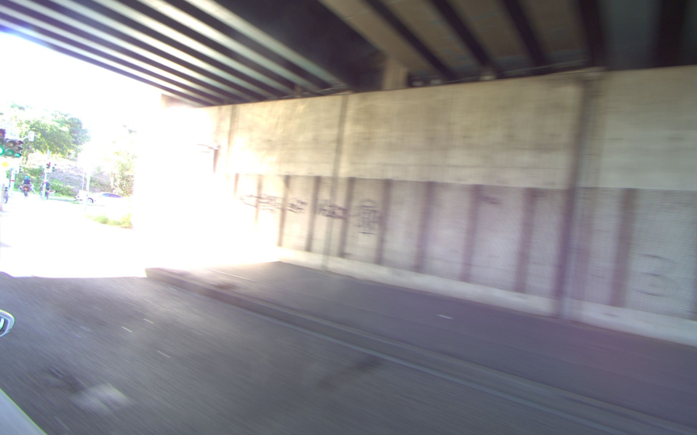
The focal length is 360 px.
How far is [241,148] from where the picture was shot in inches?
447

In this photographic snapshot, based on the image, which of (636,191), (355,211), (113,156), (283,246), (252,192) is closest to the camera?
(636,191)

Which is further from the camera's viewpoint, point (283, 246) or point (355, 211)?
point (283, 246)

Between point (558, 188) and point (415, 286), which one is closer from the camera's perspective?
point (558, 188)

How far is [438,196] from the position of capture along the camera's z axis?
8.02 meters

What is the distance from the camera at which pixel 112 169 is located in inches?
1756

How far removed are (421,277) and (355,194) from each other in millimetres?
2596

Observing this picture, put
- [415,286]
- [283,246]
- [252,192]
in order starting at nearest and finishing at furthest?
[415,286] < [283,246] < [252,192]

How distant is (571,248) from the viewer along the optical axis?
21.5 feet

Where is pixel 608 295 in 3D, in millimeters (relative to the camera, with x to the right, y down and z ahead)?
(4596, 1172, 6364)

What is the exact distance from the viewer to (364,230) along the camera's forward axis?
8.93 m

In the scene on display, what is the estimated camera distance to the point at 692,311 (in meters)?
5.78

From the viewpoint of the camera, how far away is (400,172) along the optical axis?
8.52m

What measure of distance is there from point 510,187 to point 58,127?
79256mm

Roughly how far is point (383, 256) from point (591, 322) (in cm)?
427

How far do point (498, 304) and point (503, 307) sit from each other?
11 cm

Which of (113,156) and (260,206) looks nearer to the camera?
(260,206)

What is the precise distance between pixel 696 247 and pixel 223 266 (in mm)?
9095

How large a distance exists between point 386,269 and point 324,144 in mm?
3666

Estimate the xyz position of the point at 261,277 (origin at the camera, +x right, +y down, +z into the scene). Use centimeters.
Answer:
(-194, 105, 782)

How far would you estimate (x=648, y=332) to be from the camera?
604 centimetres

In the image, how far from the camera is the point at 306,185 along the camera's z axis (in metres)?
9.95

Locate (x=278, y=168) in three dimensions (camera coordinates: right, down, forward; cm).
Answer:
(-208, -165, 1049)
